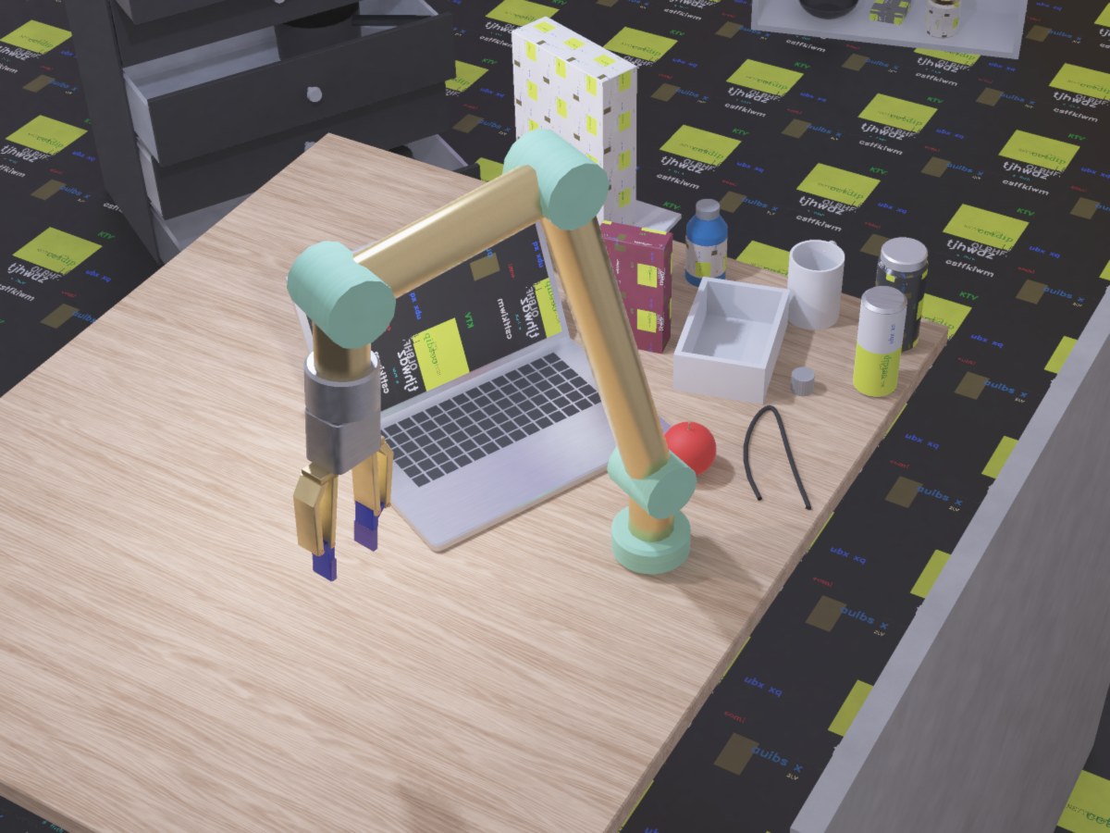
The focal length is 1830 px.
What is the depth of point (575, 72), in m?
2.171
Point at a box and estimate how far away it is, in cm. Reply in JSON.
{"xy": [643, 279], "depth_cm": 222.1}
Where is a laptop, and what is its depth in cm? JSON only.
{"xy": [485, 393], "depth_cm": 221.8}
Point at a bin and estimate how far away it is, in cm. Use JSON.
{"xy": [731, 340], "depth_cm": 230.0}
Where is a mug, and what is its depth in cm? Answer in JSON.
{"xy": [815, 284], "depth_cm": 227.0}
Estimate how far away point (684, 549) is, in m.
1.995
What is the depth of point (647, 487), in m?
1.916
